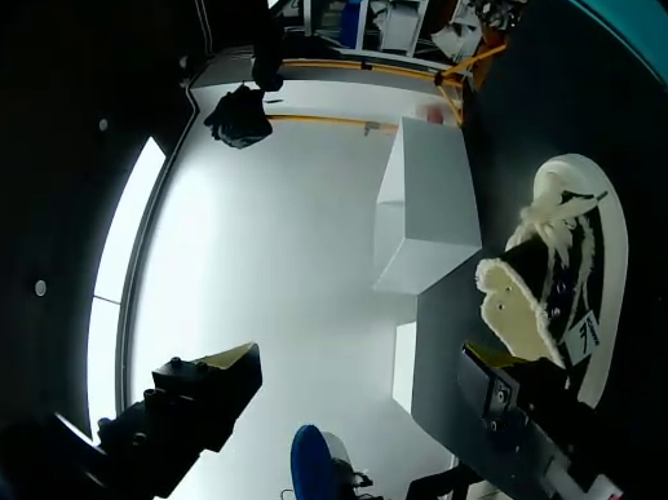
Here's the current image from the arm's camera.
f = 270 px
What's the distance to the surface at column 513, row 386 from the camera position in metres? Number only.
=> 0.06
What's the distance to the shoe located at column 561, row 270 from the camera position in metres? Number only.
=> 0.14
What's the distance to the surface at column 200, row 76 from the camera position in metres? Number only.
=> 2.02
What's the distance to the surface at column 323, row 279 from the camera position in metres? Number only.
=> 1.64
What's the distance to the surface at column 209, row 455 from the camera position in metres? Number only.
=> 1.24
